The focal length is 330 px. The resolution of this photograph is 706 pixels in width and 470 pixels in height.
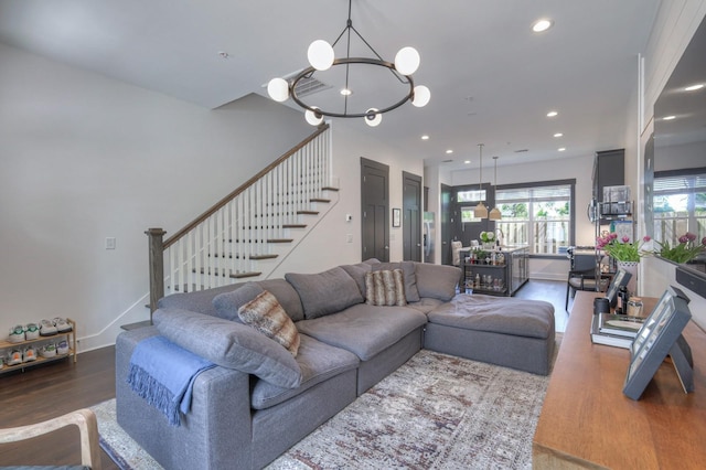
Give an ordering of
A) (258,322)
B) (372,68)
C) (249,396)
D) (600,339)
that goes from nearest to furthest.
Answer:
(600,339), (249,396), (258,322), (372,68)

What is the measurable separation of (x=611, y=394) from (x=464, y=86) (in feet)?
12.1

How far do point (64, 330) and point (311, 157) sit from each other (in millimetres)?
3486

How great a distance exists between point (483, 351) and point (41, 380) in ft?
13.3

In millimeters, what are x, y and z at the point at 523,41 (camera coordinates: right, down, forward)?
(1535, -1743, 2965)

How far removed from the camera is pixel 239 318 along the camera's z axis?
2.20 metres

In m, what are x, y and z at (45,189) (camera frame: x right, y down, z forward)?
(-3.14, -0.47, 3.37)

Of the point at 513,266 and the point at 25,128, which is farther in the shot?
the point at 513,266

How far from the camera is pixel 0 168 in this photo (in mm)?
3105

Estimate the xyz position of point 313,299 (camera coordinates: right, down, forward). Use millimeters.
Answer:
(-379, 625, 3189)

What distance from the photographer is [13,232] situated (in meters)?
3.19

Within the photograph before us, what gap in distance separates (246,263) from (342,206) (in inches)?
77.4

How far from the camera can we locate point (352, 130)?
555 cm

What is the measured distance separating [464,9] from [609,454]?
2.88 m

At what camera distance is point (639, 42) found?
117 inches

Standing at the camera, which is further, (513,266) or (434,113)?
(513,266)

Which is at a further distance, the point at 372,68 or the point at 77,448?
the point at 372,68

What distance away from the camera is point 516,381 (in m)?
2.79

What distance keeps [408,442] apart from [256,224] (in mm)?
3370

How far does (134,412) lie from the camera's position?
2.02 m

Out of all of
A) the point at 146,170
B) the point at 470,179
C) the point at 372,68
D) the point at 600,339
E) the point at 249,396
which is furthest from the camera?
the point at 470,179

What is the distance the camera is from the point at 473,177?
9547 mm

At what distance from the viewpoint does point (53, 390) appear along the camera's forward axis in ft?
9.02
